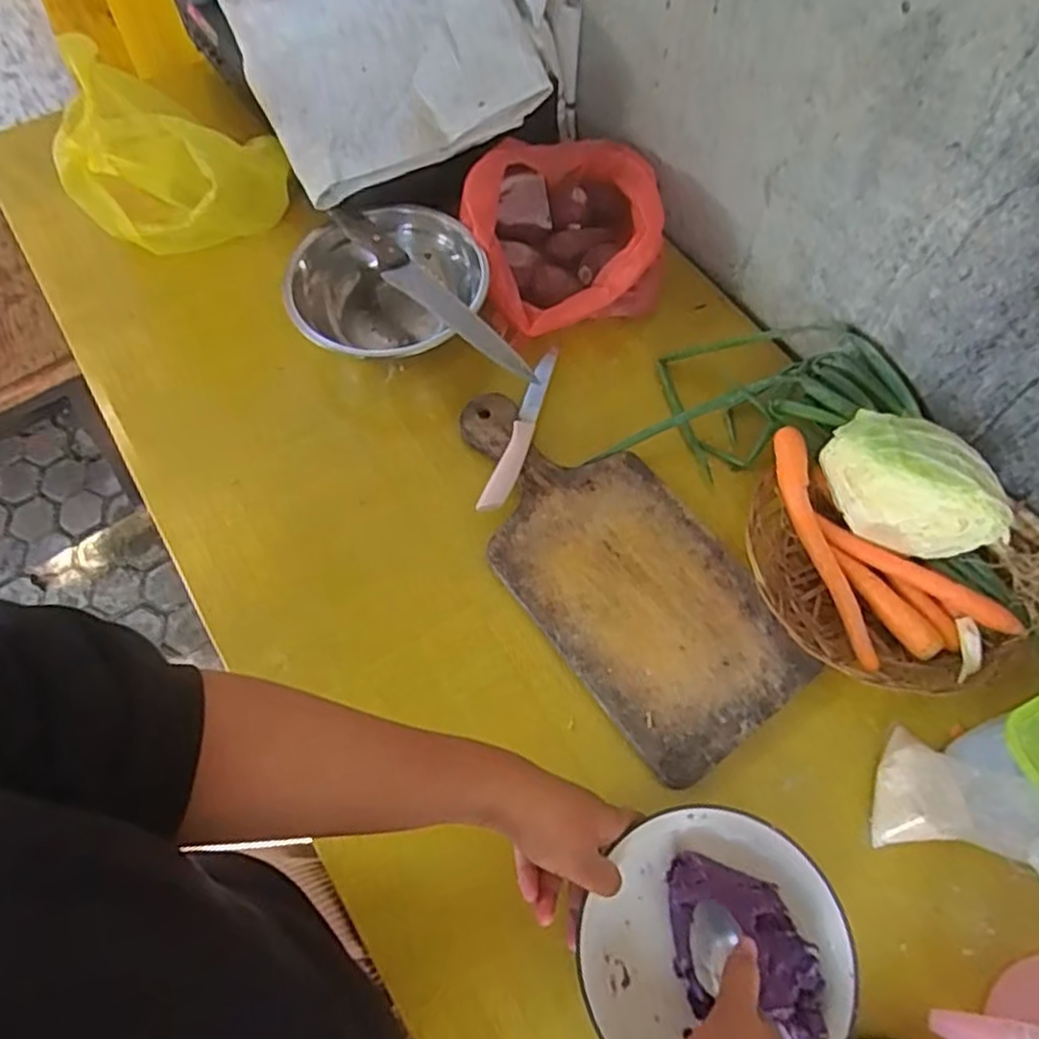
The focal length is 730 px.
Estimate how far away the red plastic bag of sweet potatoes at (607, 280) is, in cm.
74.3
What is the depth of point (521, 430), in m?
0.654
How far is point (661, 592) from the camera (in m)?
0.617
